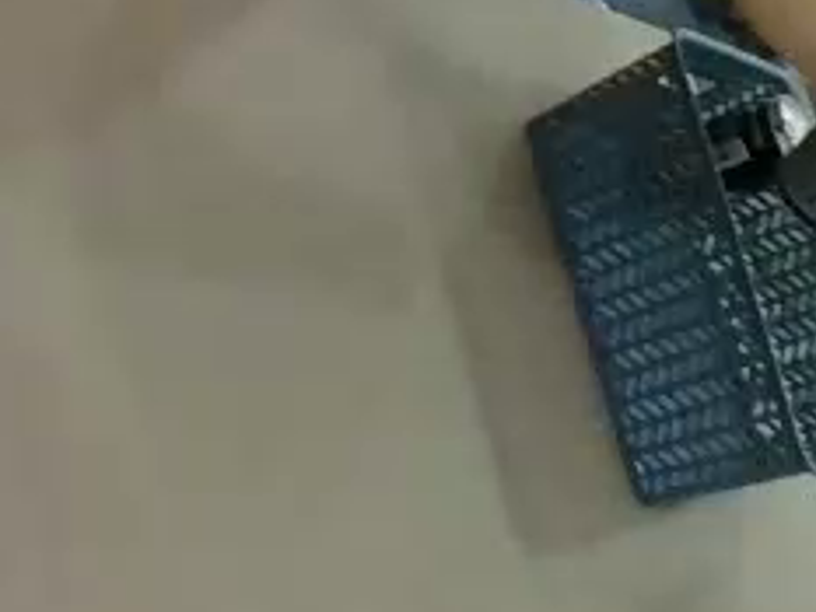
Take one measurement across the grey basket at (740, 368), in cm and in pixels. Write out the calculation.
Actual size ≈ 27.7 cm
Edges: (645, 61), (775, 478)
Apparent size = √((775 − 645)² + (478 − 61)²) = 437 px
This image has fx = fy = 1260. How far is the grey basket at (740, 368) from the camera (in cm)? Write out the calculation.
Distance = focal length × actual size / apparent size = 1260 × 27.7 / 437 = 79.9 cm
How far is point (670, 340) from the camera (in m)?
0.80
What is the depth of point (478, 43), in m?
0.83
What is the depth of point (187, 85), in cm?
58.5
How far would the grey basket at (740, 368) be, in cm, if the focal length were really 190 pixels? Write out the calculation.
Distance = focal length × actual size / apparent size = 190 × 27.7 / 437 = 12.0 cm
